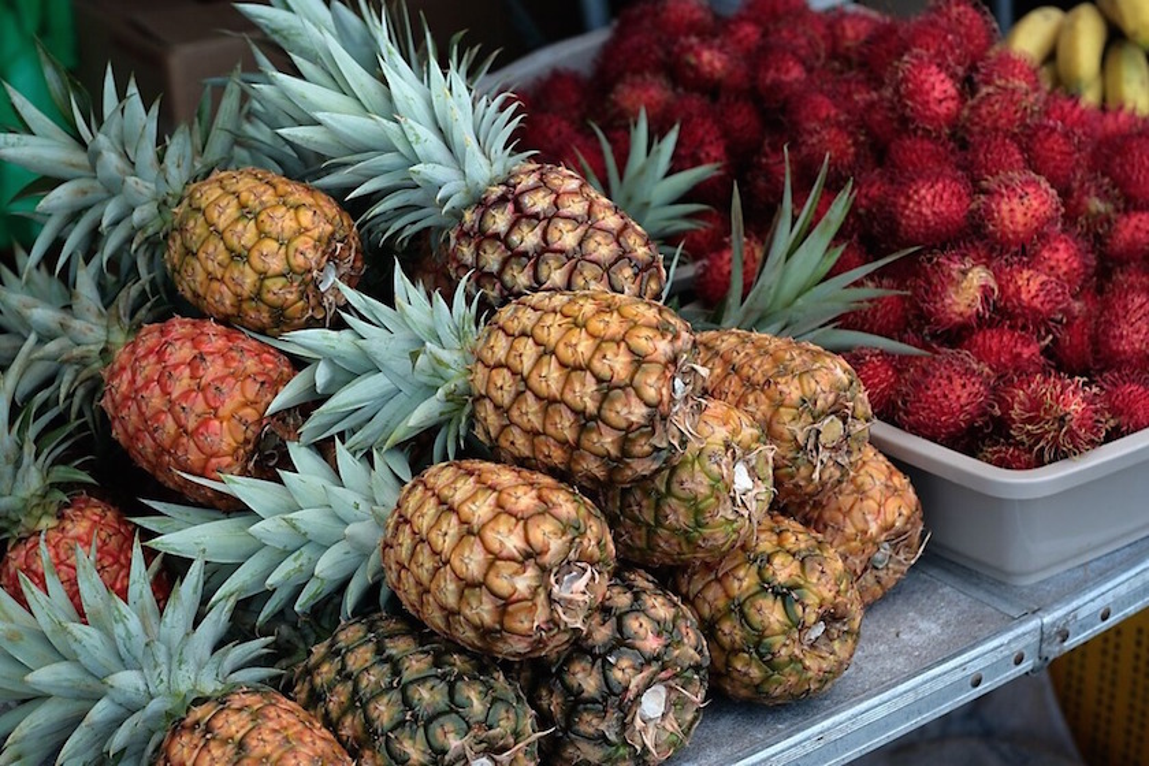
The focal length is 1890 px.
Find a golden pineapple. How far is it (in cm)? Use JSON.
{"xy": [498, 558], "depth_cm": 94.3}
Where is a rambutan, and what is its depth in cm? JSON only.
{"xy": [1053, 415], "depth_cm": 117.7}
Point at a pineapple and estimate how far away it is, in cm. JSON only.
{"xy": [508, 378], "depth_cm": 100.2}
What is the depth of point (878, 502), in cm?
114.1
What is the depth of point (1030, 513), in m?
1.170
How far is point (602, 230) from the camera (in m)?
1.099
